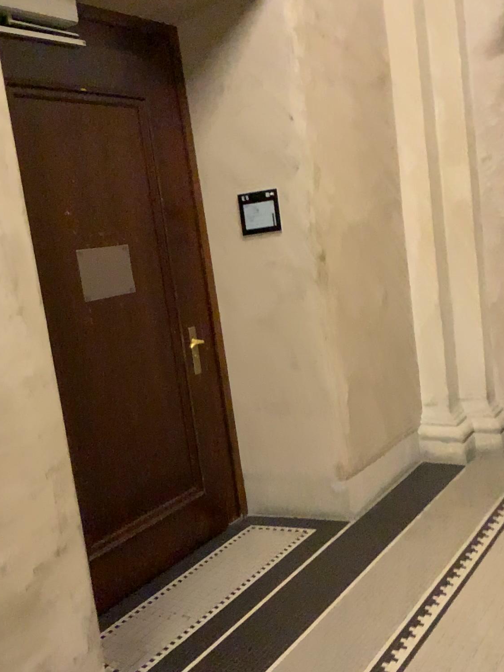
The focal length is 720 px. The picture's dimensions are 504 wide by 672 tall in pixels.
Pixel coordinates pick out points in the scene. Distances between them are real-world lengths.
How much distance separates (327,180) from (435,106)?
1.08m

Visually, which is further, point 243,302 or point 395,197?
point 395,197

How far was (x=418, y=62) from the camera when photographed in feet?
13.7

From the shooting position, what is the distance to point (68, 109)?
117 inches

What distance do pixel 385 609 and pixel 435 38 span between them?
10.4 feet

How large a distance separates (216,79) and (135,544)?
2237 mm

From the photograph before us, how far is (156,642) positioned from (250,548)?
827mm

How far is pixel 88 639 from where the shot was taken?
2.22m

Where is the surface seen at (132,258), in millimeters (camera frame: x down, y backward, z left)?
(-351, -3238, 541)

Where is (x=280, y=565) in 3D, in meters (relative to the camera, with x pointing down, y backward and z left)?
(1.03, -3.23, -0.13)

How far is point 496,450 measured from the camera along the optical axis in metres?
4.41

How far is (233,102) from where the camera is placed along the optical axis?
138 inches

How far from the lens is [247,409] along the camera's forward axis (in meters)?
3.78

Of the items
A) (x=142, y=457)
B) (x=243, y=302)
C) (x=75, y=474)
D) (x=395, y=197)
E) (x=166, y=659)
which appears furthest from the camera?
(x=395, y=197)

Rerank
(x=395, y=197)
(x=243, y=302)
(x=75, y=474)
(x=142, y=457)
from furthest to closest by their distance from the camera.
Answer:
(x=395, y=197) → (x=243, y=302) → (x=142, y=457) → (x=75, y=474)

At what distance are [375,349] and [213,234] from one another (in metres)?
1.12

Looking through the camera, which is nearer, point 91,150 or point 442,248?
point 91,150

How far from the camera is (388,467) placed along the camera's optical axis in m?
4.09

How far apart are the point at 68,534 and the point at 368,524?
1.85m

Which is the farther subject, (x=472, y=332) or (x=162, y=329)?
(x=472, y=332)

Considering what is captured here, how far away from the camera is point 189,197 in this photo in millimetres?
3627

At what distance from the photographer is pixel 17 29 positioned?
271 centimetres

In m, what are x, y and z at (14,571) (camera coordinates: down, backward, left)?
(0.66, -1.99, 0.67)
